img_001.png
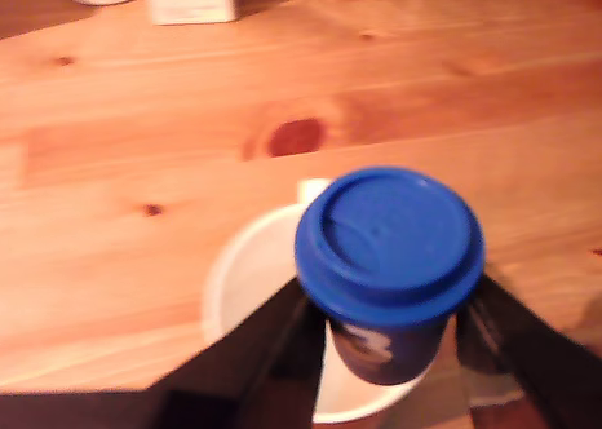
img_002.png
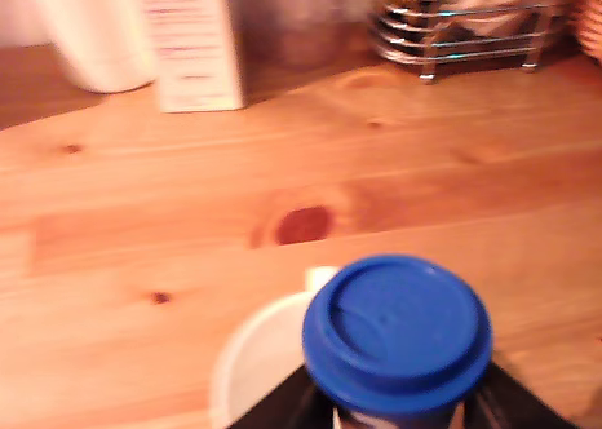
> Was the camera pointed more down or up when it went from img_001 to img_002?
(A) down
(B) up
B
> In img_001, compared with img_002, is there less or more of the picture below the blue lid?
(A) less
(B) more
B
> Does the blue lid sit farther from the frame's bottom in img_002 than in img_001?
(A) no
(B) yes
A
